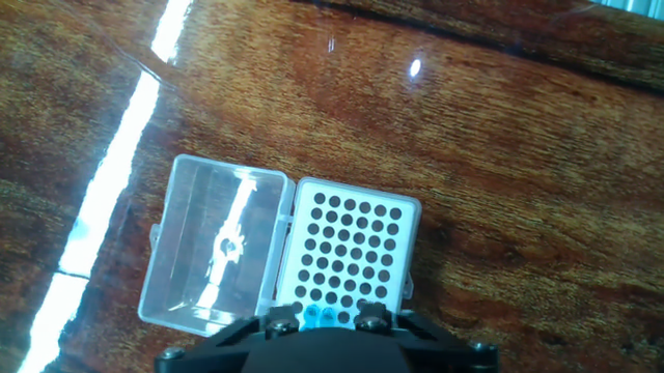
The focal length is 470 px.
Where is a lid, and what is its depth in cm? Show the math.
Pixel: (220, 232)
Edges: (199, 334), (233, 164)
Apparent size = √((233 - 199)² + (334 - 164)²) = 173 px
Physical size ≈ 13.3 cm
Distance = focal length × physical size / apparent size = 470 × 13.3 / 173 = 36.1 cm
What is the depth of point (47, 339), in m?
0.365
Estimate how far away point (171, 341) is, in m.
0.363
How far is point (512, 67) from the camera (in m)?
0.380
